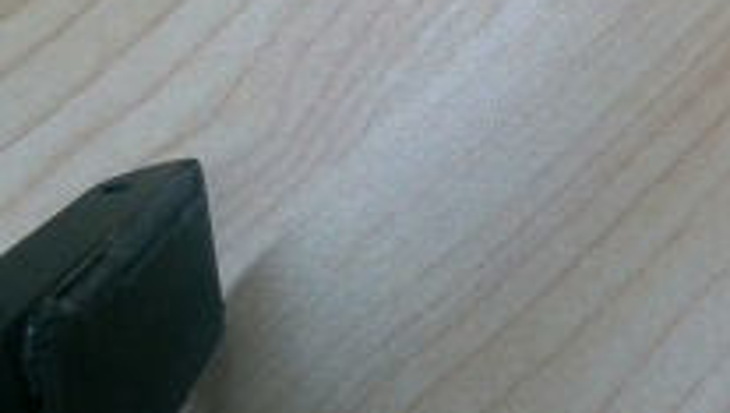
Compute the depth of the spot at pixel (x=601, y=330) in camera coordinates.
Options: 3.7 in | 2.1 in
3.7 in

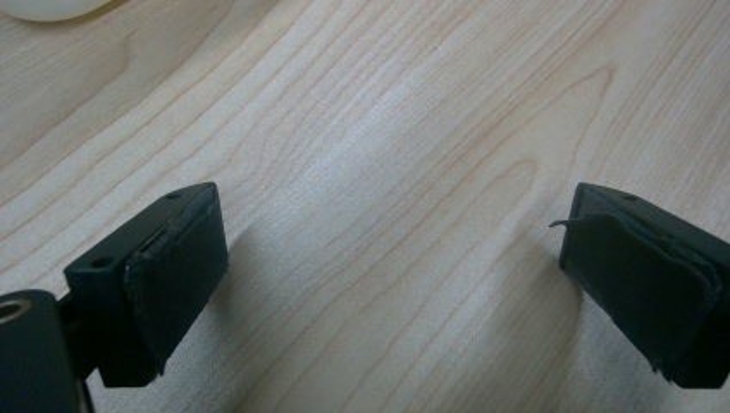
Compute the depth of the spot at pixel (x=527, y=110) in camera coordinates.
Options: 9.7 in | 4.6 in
4.6 in

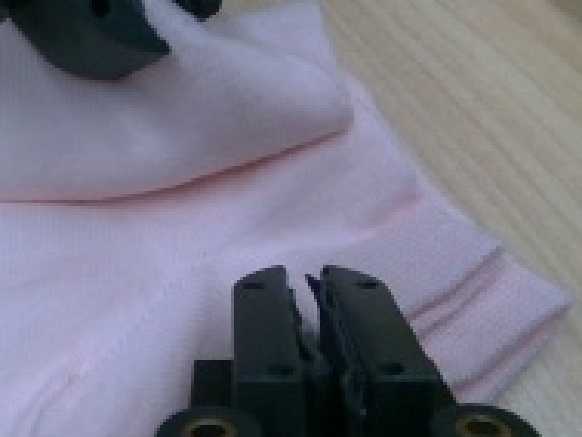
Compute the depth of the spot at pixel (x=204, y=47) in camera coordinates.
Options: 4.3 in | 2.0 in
4.3 in

